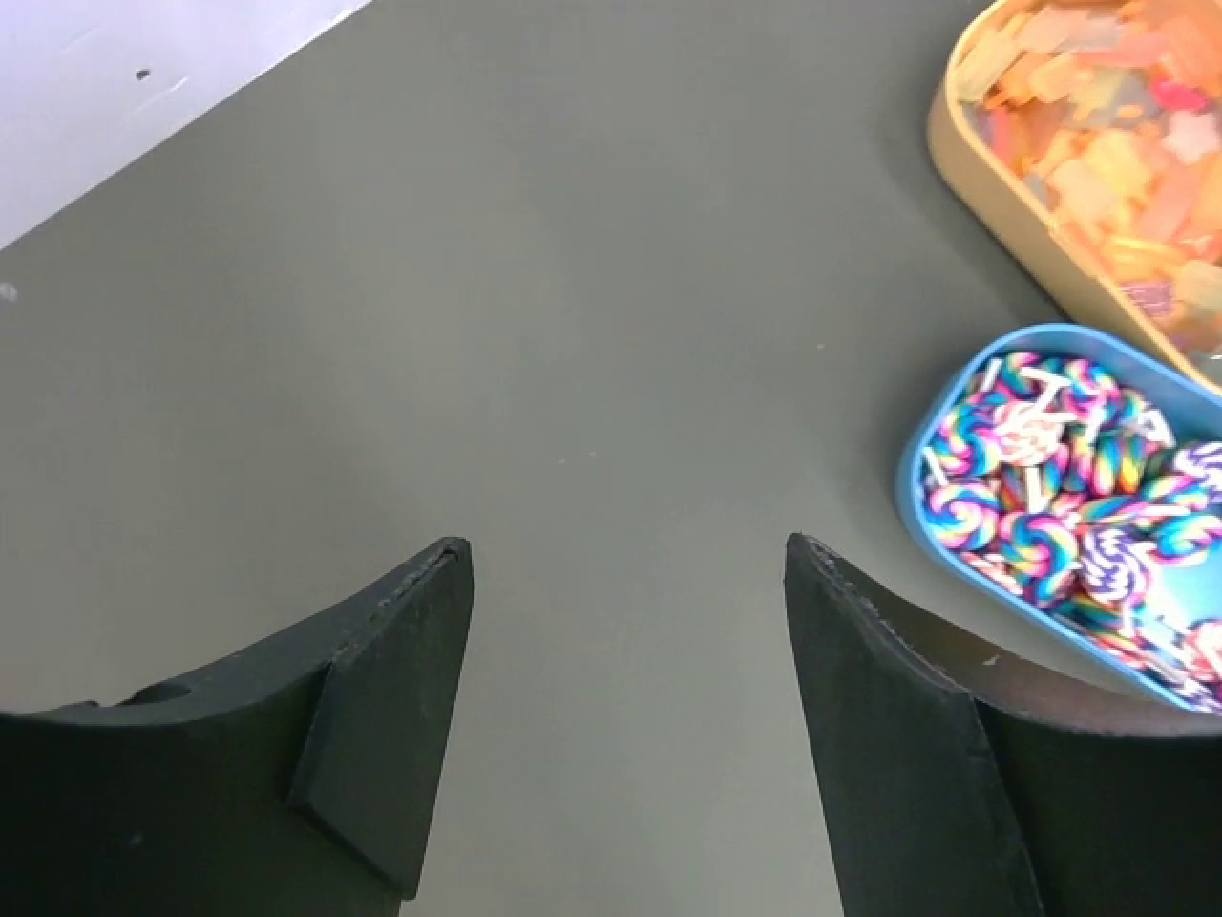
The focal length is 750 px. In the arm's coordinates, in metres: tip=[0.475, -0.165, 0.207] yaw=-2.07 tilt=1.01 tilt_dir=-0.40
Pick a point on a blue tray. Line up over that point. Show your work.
Blue tray: pixel (1190, 409)
Spot straight below the gripper: (696, 555)
Error right in the image: about 0.188 m
Error up in the image: about 0.055 m
Image right, in the arm's axes = (cos(yaw), sin(yaw)) = (cos(-2.07), sin(-2.07)) = (-0.479, -0.878)
Image up, in the arm's axes = (-sin(yaw), cos(yaw)) = (0.878, -0.479)
Move = error right * image right + error up * image up = 0.188 * (-0.479, -0.878) + 0.055 * (0.878, -0.479) = (-0.042, -0.191) m
Goal = tip + move = (0.475, -0.165) + (-0.042, -0.191) = (0.433, -0.356) m
Distance to move = sqrt((-0.042)^2 + (-0.191)^2) = 0.196 m
Lined up before the move (within 0.02 m)? 0.196 >= 0.02, so no
